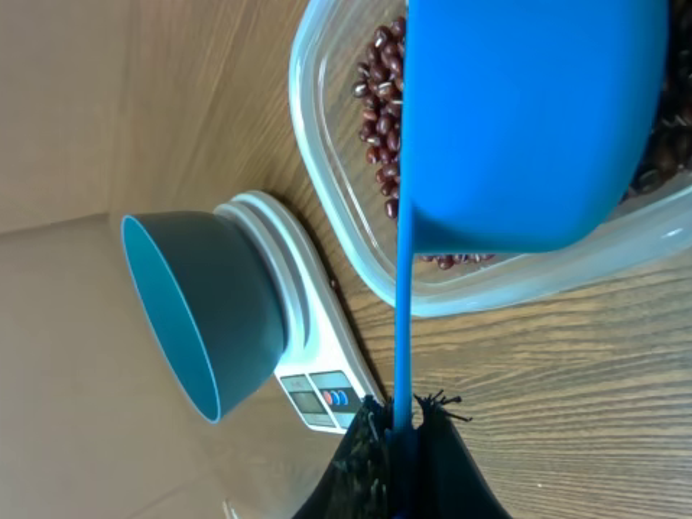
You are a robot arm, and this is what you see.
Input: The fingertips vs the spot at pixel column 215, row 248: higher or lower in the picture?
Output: Lower.
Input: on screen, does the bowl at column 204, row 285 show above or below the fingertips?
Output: Above.
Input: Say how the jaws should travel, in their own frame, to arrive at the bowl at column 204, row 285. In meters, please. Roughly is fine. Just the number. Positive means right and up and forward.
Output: [-0.14, -0.07, 0.19]
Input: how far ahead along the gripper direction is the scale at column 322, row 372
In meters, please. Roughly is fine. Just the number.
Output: 0.23
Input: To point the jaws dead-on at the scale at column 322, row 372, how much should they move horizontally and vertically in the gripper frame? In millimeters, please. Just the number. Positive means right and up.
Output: [-77, -170]
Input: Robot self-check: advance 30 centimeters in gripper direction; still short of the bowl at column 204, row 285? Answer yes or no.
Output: No.
